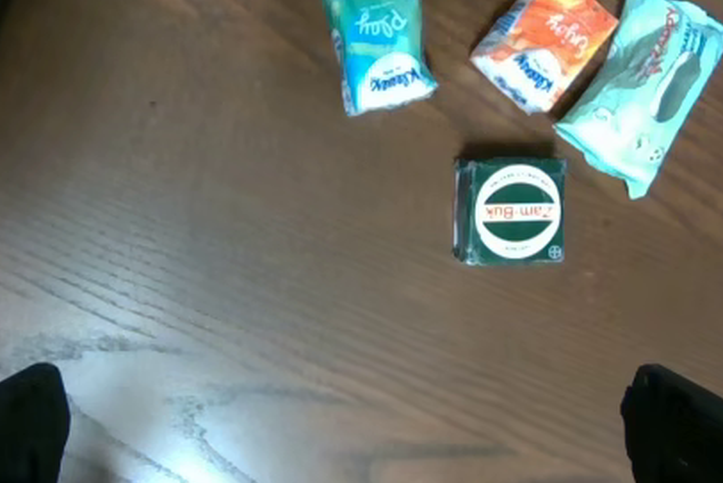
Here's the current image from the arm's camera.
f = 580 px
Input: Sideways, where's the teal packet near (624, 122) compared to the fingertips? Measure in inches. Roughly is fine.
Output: Best guess: 7 in right.
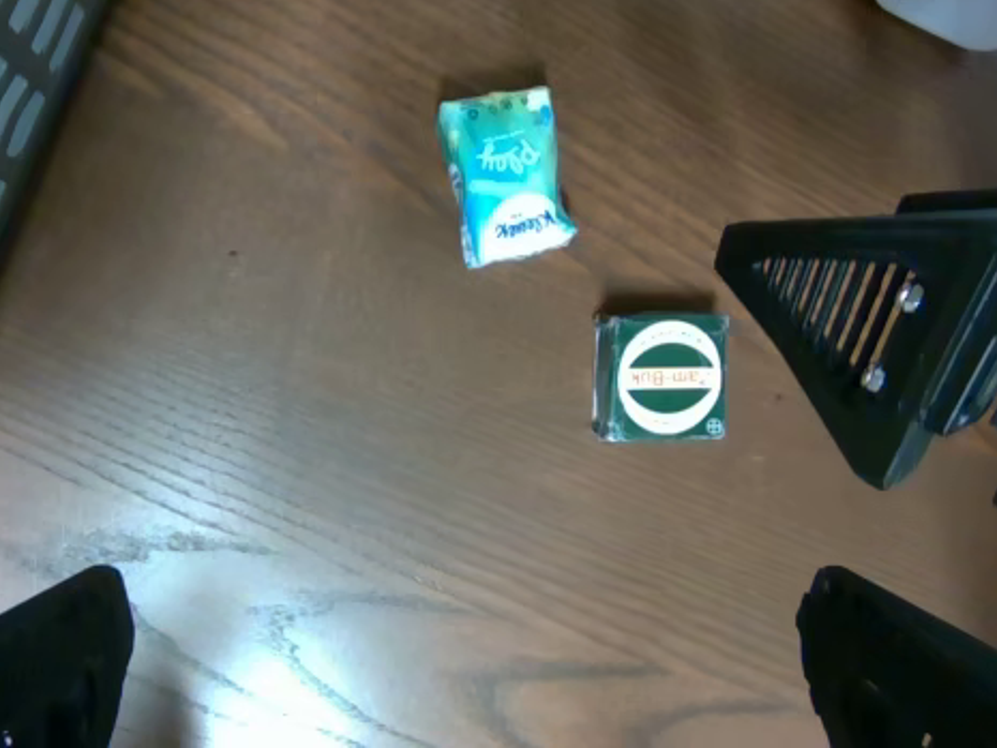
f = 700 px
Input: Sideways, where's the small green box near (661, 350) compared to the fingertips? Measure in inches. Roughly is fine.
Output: Best guess: 4 in right.
